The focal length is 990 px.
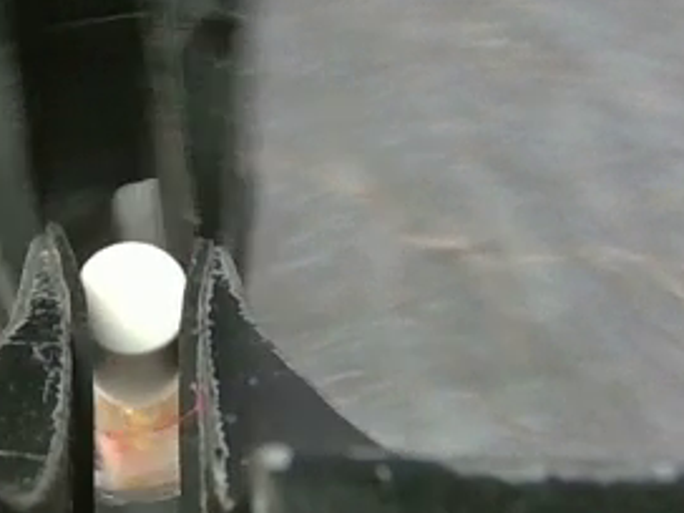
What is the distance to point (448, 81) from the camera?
0.650 m

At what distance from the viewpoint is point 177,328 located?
0.383 ft

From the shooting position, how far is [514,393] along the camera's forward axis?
22.20 inches

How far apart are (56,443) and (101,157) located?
13.8cm

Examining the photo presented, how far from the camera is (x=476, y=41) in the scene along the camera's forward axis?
2.178 ft

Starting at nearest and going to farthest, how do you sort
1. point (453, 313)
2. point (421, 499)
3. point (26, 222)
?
point (421, 499) → point (26, 222) → point (453, 313)

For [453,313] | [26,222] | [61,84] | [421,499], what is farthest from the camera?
[453,313]

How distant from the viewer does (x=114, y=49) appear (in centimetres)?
18.7

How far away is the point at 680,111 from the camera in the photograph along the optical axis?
0.639 meters

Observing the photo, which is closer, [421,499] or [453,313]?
[421,499]

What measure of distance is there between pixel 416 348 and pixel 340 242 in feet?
0.251

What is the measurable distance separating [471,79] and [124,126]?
47.4 centimetres

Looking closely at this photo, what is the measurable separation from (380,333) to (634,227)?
16.0 cm

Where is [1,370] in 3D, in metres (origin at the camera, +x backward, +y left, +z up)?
(-0.093, 0.033, -0.011)

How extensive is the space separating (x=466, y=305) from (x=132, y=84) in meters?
0.410

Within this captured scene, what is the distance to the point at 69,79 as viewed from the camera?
0.620 ft

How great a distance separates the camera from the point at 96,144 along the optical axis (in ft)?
0.669

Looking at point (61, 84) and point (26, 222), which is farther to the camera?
point (61, 84)

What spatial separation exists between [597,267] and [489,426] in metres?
0.113

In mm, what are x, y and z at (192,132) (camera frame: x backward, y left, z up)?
(-164, 25, 21)

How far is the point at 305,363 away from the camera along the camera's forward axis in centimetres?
57.0

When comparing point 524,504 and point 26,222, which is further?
point 26,222

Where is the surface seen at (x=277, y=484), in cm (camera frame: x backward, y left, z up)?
(-3.9, 0.3, -0.9)
